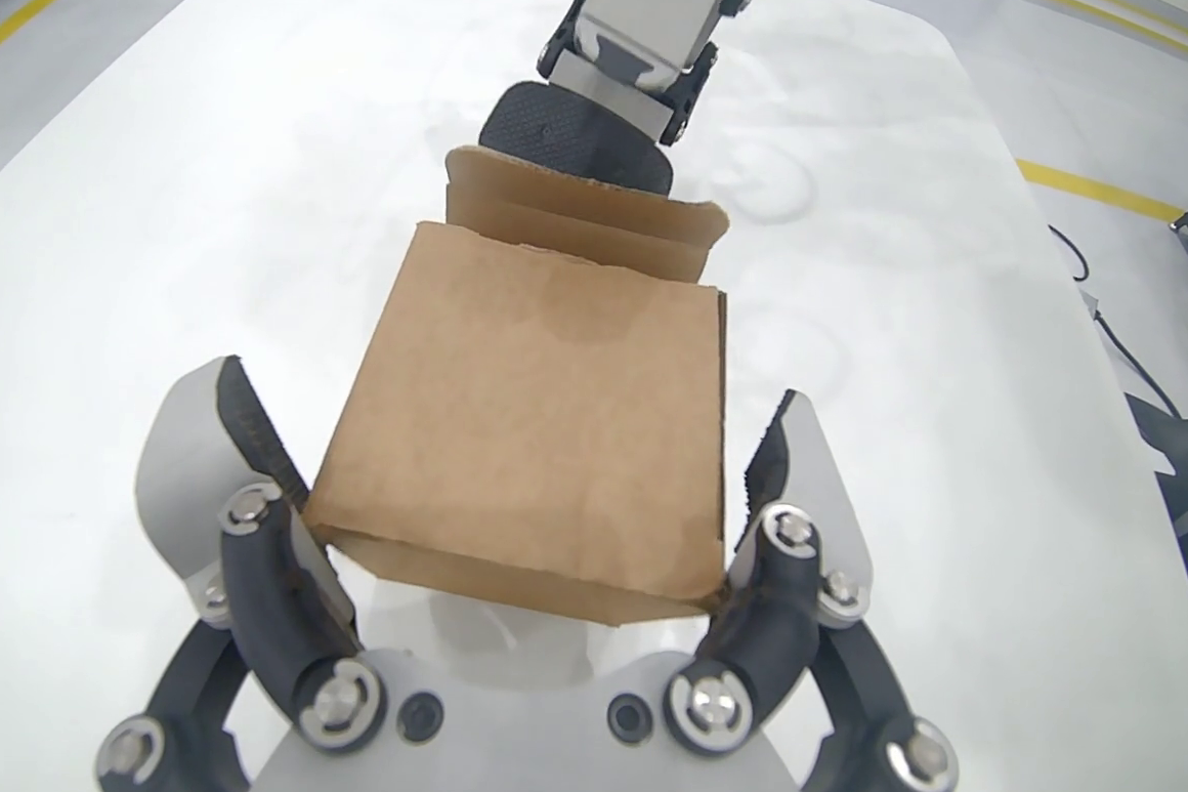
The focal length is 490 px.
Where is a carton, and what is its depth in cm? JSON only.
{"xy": [540, 439], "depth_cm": 10.1}
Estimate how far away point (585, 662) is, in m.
0.151
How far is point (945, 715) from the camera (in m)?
0.153
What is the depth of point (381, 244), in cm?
22.6
